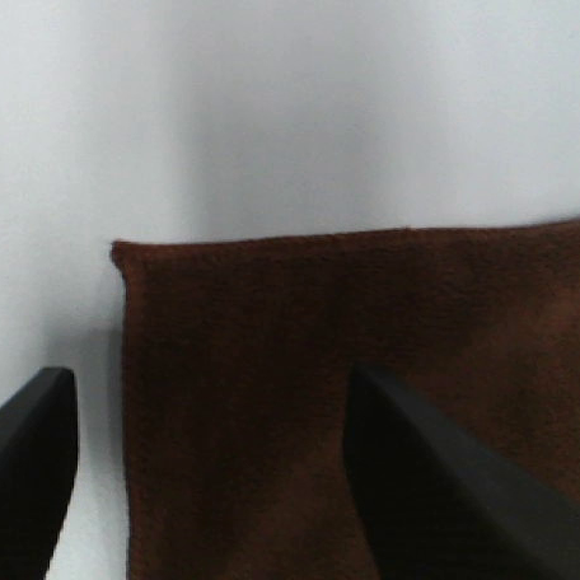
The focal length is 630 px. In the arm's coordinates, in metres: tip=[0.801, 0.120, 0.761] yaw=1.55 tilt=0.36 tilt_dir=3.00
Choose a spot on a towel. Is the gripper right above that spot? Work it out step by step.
Towel: pixel (378, 326)
Spot straight below the gripper: (201, 376)
Offset right in the picture ≈ 0.044 m
Offset up in the picture ≈ 0.013 m
Picture right, in the arm's axes = (cos(yaw), sin(yaw)) = (cos(1.55), sin(1.55)) = (0.021, 1.000)
Picture up, in the arm's axes = (-sin(yaw), cos(yaw)) = (-1.000, 0.021)
Move = offset right × picture right + offset up × picture up = 0.044 × (0.021, 1.000) + 0.013 × (-1.000, 0.021) = (-0.012, 0.044) m
Goal = tip + move = (0.801, 0.120) + (-0.012, 0.044) = (0.789, 0.164) m
Length of the move = √((-0.012)² + 0.044²) = 0.046 m
Lined up (within 0.02 m)? 0.046 ≥ 0.02, so no
